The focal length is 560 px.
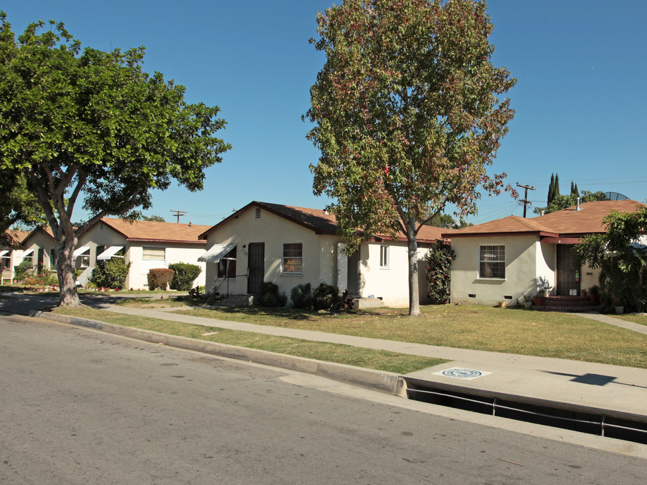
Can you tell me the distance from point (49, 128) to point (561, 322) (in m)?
15.1

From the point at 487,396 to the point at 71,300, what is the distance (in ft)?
52.3

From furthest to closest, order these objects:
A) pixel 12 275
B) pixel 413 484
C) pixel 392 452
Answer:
pixel 12 275
pixel 392 452
pixel 413 484

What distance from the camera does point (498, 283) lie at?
68.8ft

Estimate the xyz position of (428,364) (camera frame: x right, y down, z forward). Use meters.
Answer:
(1.72, 1.98, 8.94)

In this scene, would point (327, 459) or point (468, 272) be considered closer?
point (327, 459)

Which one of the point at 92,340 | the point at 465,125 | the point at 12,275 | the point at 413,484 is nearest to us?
the point at 413,484

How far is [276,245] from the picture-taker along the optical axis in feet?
70.4

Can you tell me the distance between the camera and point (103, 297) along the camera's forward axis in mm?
25619

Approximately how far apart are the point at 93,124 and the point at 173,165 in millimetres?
2342

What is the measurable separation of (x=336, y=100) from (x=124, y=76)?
6.12m

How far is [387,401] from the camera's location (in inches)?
290

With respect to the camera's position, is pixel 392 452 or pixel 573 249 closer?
pixel 392 452

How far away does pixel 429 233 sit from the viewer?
984 inches

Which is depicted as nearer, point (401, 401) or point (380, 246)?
point (401, 401)

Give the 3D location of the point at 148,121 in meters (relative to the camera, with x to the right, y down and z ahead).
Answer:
(-4.93, -3.44, 16.07)

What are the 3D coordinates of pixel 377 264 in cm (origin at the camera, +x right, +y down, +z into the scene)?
(214, 84, 2151)

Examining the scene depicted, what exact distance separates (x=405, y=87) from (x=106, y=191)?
438 inches

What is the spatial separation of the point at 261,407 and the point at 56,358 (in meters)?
5.05

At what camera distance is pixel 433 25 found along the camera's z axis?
15.2 metres

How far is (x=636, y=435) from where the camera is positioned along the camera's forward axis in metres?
5.99

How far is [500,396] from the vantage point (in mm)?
7003

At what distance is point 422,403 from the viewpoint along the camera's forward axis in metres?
7.38
